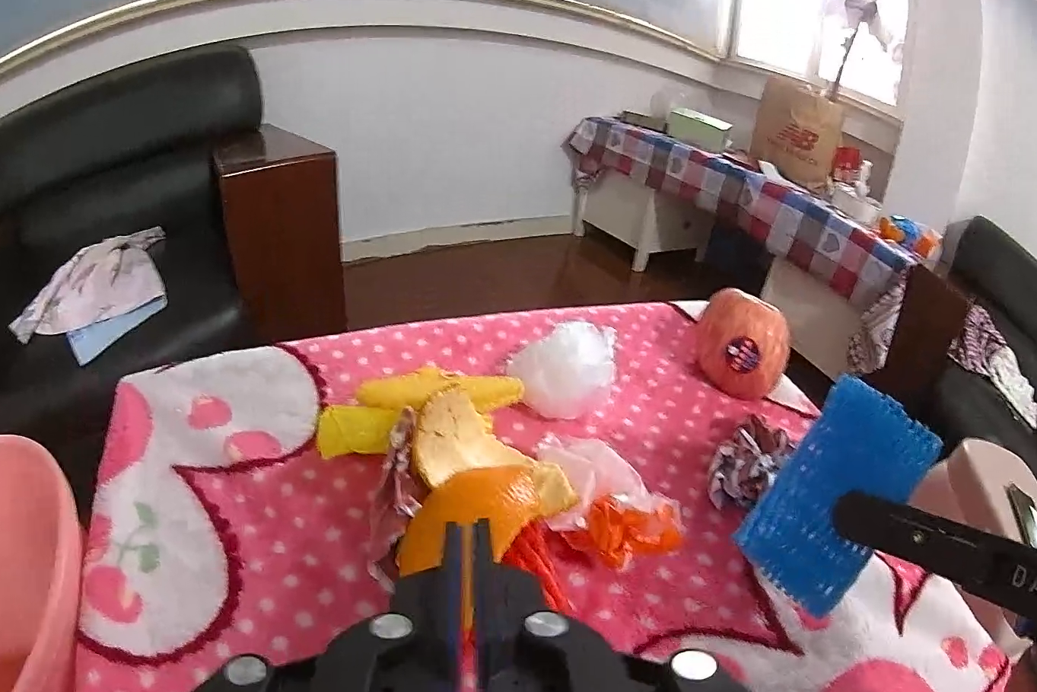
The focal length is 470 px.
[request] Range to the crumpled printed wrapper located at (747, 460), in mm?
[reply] Approximately 231 millimetres
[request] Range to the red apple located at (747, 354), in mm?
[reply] Approximately 286 millimetres
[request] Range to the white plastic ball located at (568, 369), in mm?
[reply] Approximately 257 millimetres
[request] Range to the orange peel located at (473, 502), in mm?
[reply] Approximately 175 millimetres
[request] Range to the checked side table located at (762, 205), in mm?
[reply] Approximately 1066 millimetres
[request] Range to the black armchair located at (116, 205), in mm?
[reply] Approximately 773 millimetres
